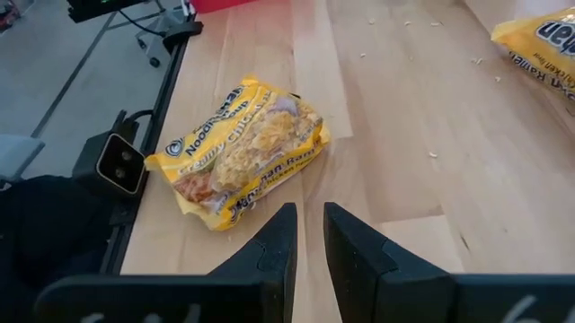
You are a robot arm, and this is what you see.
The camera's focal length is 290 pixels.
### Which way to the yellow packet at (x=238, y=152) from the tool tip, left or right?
Left

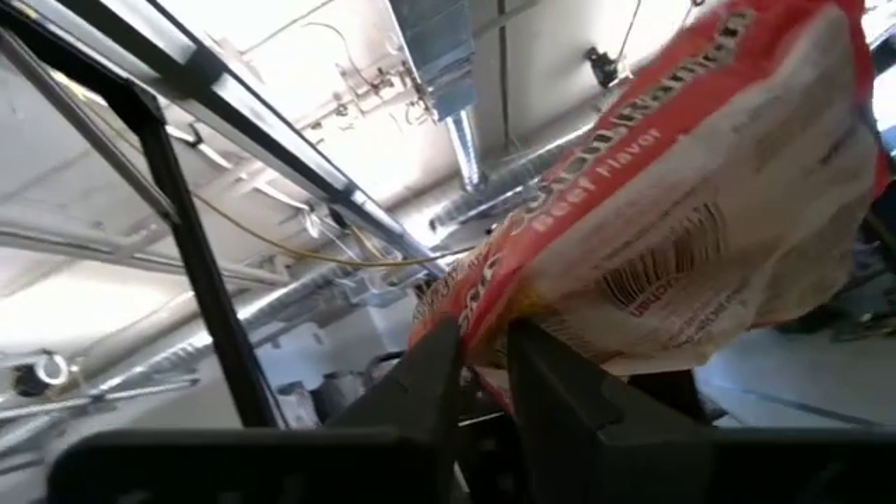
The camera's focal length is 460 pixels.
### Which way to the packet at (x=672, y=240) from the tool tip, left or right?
Right

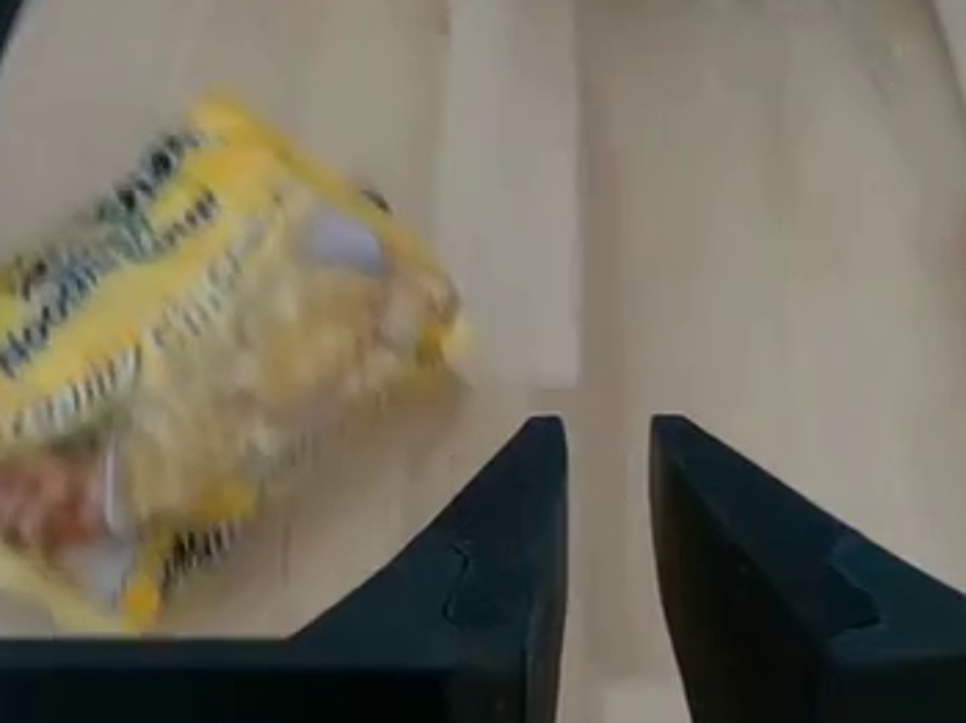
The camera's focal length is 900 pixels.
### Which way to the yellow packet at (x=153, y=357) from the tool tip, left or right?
Left

